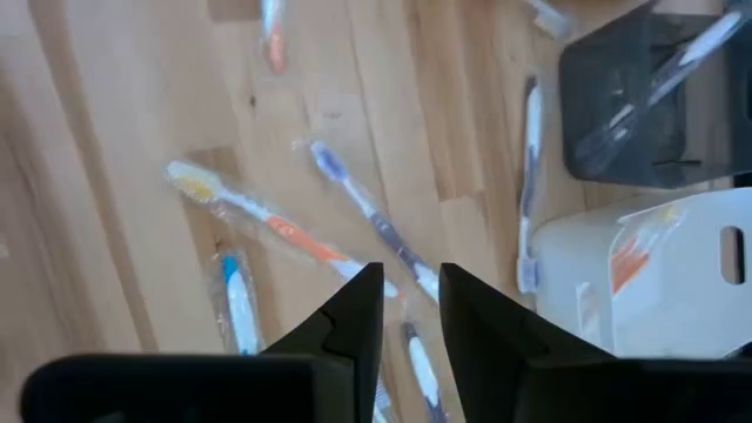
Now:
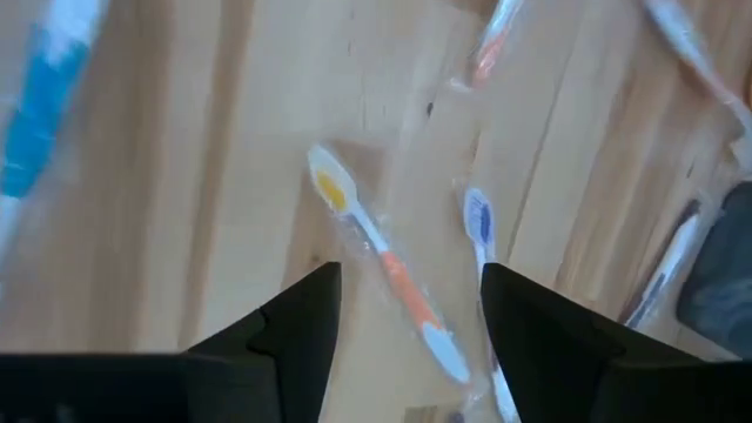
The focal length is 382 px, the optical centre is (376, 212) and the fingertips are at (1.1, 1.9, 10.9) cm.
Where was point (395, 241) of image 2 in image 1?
[274, 206]
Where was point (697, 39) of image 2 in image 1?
out of view
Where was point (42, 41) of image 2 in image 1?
out of view
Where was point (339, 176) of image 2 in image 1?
[199, 175]
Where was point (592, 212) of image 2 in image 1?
[439, 122]
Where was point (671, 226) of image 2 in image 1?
[521, 104]
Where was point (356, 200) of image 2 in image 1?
[222, 187]
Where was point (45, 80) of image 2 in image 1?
out of view
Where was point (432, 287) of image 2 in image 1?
[324, 230]
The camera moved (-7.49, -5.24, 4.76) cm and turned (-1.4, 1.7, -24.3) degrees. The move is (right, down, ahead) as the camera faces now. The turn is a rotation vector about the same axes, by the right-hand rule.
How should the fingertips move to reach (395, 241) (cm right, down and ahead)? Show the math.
In image 1: (274, 206)
Lens distortion: small
With the camera's turn undone = (274, 206) rotated by (1.4, -1.7, 24.3) degrees = (275, 153)
Shift in x = 275 - 395 = -120 px
Pixels from centre = 275 - 376 = -101 px
Depth = (focal length * move right - pixels from centre * move ahead) / shift = (382 * (-7.49) - (-101) * 4.76) / (-120) = (-2861.18 - (-480.76)) / (-120) = -2380.42 / (-120) = 19.8 cm
Right of the camera = (x - centre x) * depth / focal length = (395 - 376) * 19.8 / 382 = 1.0 cm
Down from the camera = (y - centre y) * depth / focal length = (241 - 212) * 19.8 / 382 = 1.5 cm
Offset = (right, down, depth) - fingertips = (1.0, 1.5, 19.8) - (1.1, 1.9, 10.9) = (-0.1, -0.4, 8.9) cm
Between the fingers? no
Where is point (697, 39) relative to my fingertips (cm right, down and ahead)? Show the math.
In image 1: out of view, so can't triangulate
Depth ~ 23.7 cm
Right of the camera ~ 20.2 cm
Down from the camera ~ -10.9 cm
Offset = (right, down, depth) - fingertips = (20.2, -10.9, 23.7) - (1.1, 1.9, 10.9) = (19.1, -12.8, 12.8) cm
Between the fingers? no
